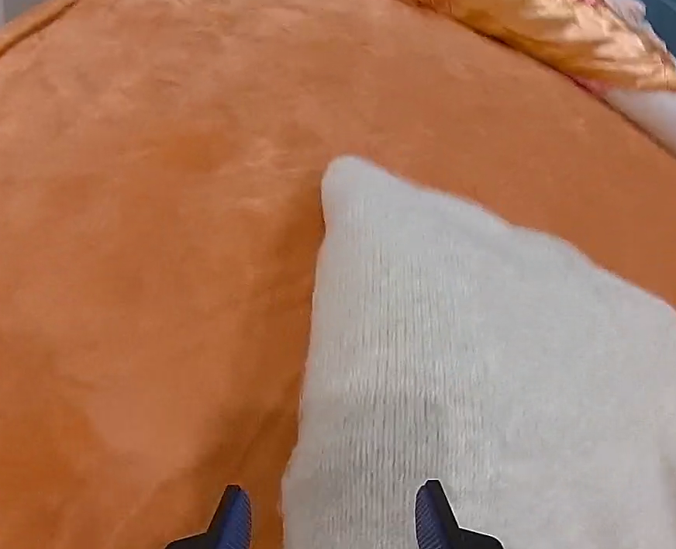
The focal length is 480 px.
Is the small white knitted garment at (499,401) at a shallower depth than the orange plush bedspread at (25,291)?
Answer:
Yes.
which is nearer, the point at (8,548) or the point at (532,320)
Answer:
The point at (8,548).
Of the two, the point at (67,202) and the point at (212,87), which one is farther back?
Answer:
The point at (212,87).
